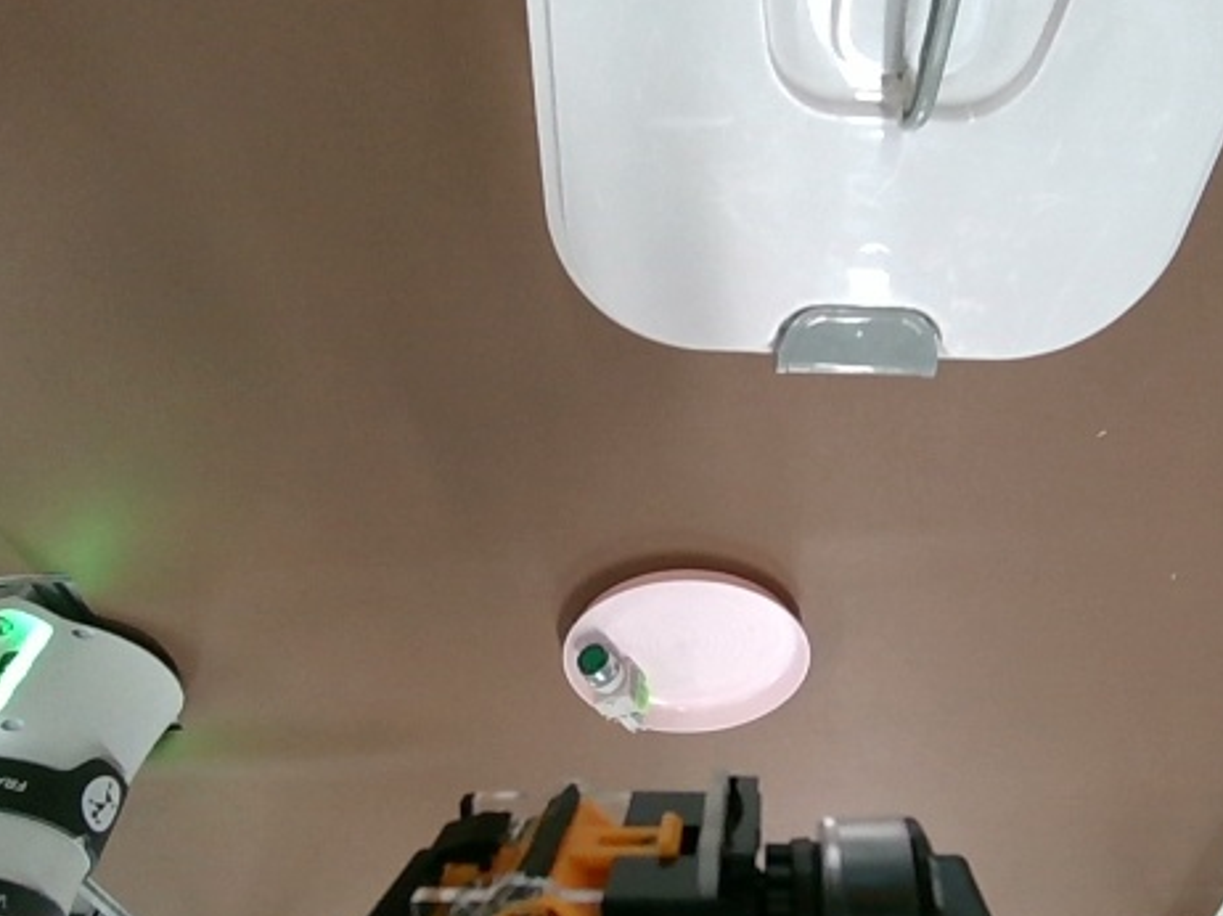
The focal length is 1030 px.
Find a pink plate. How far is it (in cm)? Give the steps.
Position in the image: (721, 647)
Opposite edges: (565, 652), (808, 652)
Apparent size = 808 − 565 = 243 px
True size ≈ 18.0 cm
Depth = focal length × true size ÷ apparent size = 1030 × 18.0 ÷ 243 = 76.3 cm
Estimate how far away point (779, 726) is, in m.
0.864
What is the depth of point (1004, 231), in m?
0.372
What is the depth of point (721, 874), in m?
0.127
